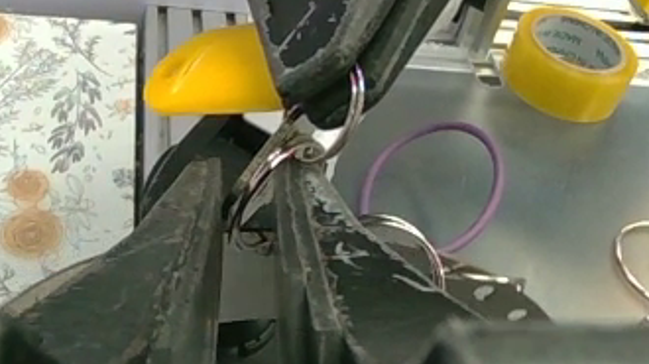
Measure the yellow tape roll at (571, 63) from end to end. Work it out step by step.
Real size ≈ 10.3 cm
Opposite edges: (511, 39), (626, 92)
Size in the image = sqrt((626 - 511)^2 + (92 - 39)^2) = 127 px
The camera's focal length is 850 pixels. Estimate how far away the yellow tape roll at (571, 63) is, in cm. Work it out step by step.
Depth = focal length * real size / size in the image = 850 * 10.3 / 127 = 68.9 cm
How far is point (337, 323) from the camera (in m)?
0.076
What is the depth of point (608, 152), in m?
0.697
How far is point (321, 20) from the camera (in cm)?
14.1
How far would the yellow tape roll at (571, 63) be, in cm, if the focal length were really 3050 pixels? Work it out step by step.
Depth = focal length * real size / size in the image = 3050 * 10.3 / 127 = 247.4 cm
